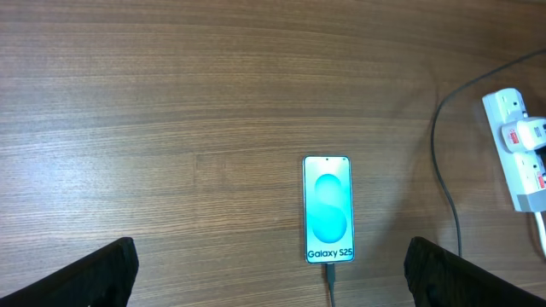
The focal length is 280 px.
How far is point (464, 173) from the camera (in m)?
0.45
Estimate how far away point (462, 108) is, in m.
0.47
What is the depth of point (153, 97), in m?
0.37
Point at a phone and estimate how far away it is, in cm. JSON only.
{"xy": [328, 222], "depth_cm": 38.1}
